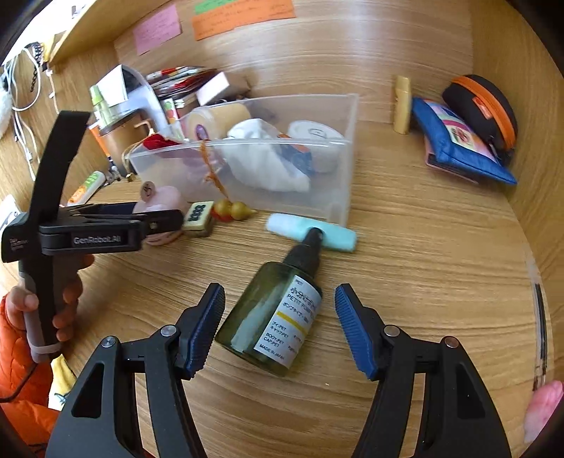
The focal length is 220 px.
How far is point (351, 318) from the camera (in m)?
0.087
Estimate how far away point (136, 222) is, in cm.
11.8
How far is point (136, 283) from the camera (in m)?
0.166
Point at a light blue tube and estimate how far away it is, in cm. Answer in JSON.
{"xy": [341, 239], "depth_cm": 15.4}
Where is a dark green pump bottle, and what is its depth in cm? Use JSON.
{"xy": [265, 329], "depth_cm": 8.9}
